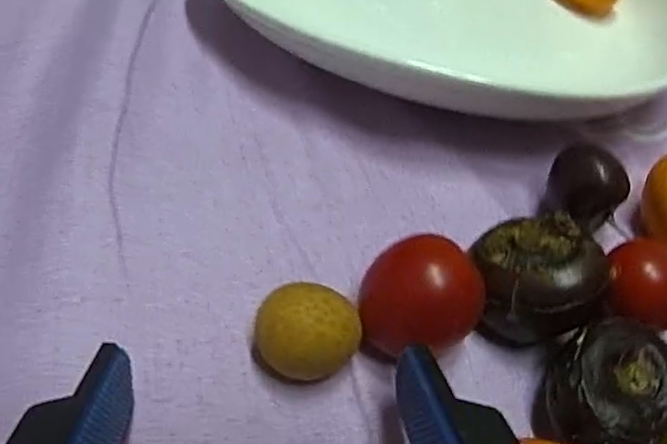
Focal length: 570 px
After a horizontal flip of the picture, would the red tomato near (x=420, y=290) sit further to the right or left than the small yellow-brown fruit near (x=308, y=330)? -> left
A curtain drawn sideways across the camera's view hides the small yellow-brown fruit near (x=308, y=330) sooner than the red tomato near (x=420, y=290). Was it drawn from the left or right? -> left
